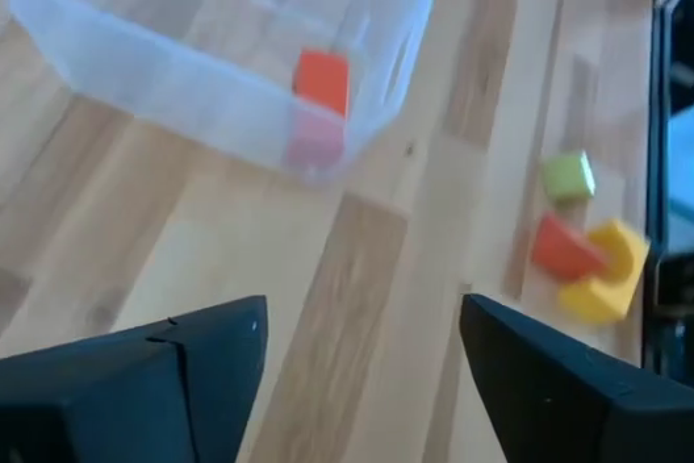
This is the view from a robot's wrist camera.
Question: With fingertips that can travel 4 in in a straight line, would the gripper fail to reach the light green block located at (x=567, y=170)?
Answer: yes

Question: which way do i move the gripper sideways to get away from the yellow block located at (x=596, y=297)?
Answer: left

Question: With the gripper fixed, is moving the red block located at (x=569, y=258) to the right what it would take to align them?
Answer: no

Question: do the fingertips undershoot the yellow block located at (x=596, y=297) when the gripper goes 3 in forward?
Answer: yes

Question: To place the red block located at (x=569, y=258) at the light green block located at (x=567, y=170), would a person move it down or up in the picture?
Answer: up

